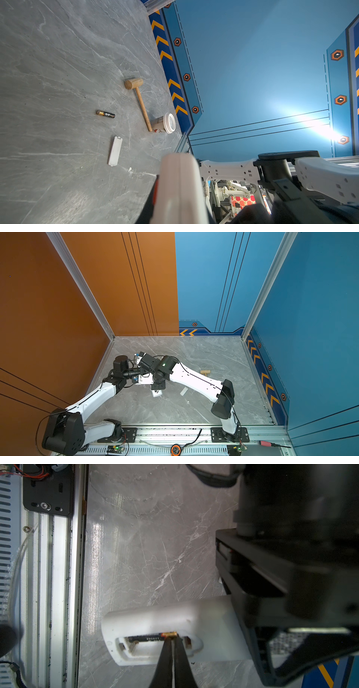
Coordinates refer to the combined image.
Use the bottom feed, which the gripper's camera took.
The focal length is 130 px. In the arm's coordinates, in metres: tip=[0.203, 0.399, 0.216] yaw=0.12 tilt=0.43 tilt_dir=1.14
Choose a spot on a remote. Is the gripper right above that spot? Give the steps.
Remote: pixel (155, 617)
Where the gripper would land: (153, 586)
Error right in the image ≈ -0.013 m
Error up in the image ≈ 0.020 m (as if seen from straight overhead; perspective puts the point's pixel below the landing spot)
Image right, in the arm's axes = (cos(yaw), sin(yaw)) = (cos(0.12), sin(0.12)) = (0.993, 0.120)
Image up, in the arm's axes = (-sin(yaw), cos(yaw)) = (-0.120, 0.993)
Move = error right * image right + error up * image up = -0.013 * (0.993, 0.120) + 0.020 * (-0.120, 0.993) = (-0.015, 0.018) m
New position = tip + move = (0.203, 0.399) + (-0.015, 0.018) = (0.188, 0.417) m
Distance to move = sqrt((-0.015)^2 + 0.018^2) = 0.023 m
Lined up (within 0.02 m)? 0.023 >= 0.02, so no
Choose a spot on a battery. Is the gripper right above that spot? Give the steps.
Battery: pixel (149, 635)
Where the gripper would land: (153, 586)
Error right in the image ≈ -0.018 m
Error up in the image ≈ 0.003 m
Image right, in the arm's axes = (cos(yaw), sin(yaw)) = (cos(0.12), sin(0.12)) = (0.993, 0.120)
Image up, in the arm's axes = (-sin(yaw), cos(yaw)) = (-0.120, 0.993)
Move = error right * image right + error up * image up = -0.018 * (0.993, 0.120) + 0.003 * (-0.120, 0.993) = (-0.018, 0.001) m
New position = tip + move = (0.203, 0.399) + (-0.018, 0.001) = (0.185, 0.400) m
Distance to move = sqrt((-0.018)^2 + 0.001^2) = 0.018 m
Lined up (within 0.02 m)? 0.018 < 0.02, so yes
